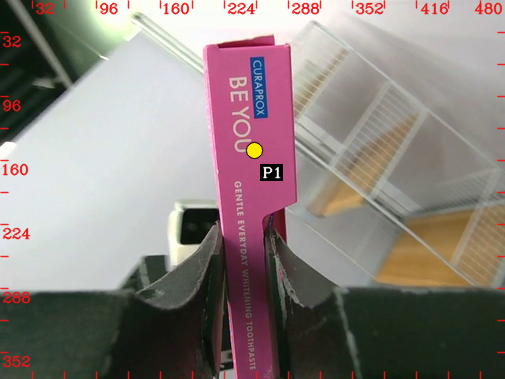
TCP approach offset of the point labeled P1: 0.8 cm
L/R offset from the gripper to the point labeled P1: 0.3 cm right
